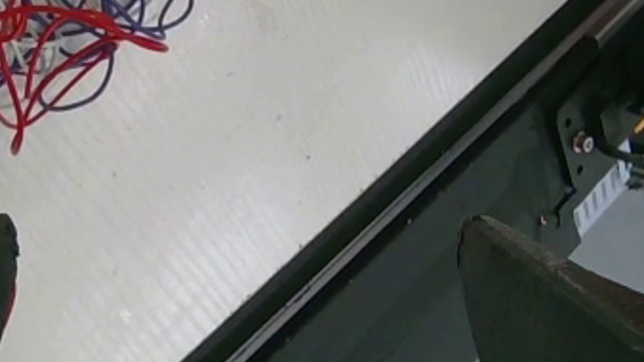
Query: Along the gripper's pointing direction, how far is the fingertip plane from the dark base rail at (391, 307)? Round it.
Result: 12 centimeters.
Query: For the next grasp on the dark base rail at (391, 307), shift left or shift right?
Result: Right.
